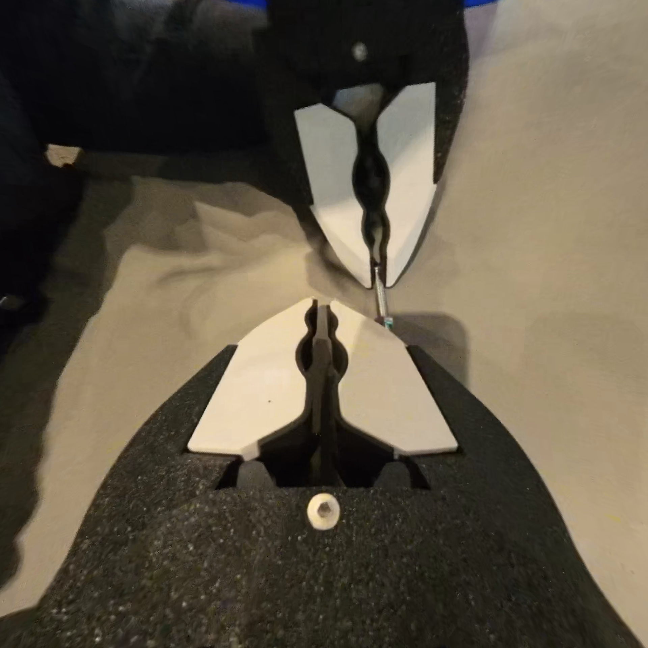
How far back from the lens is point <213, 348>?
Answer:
16.0 centimeters
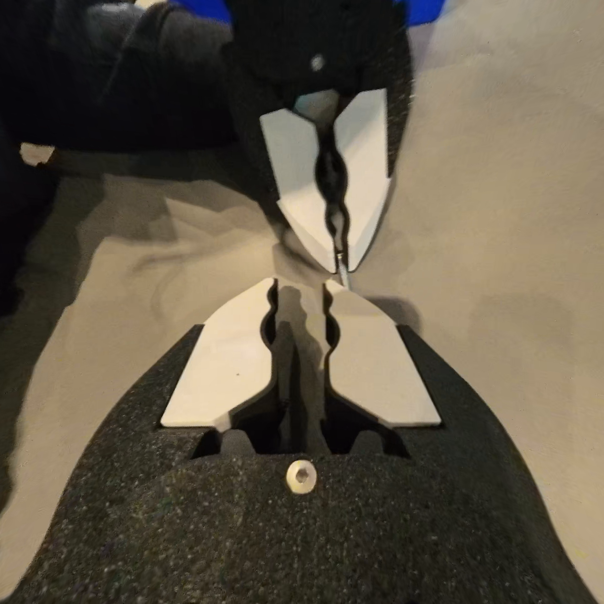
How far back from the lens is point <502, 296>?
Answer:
15.8 centimeters
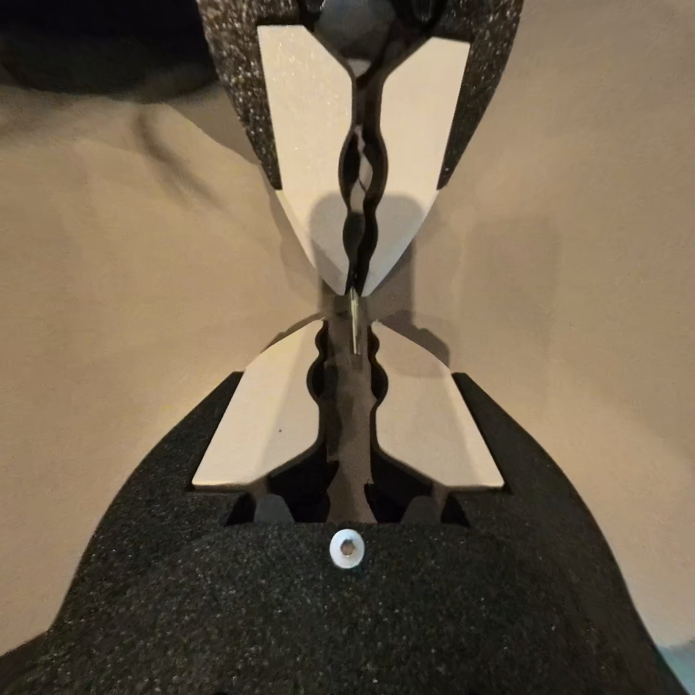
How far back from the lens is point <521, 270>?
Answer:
16.8 centimeters
